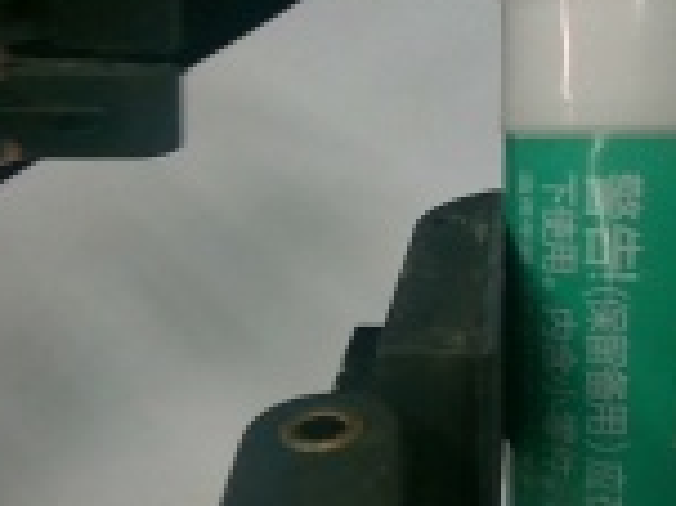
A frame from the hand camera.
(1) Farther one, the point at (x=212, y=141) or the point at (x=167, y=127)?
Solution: the point at (x=212, y=141)
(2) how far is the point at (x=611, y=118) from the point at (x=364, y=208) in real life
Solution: Looks like 33.2 cm.
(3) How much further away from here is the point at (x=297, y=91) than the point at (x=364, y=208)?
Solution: 7.4 cm behind.
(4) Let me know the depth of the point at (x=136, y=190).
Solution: The point at (x=136, y=190) sits about 46.1 cm away.
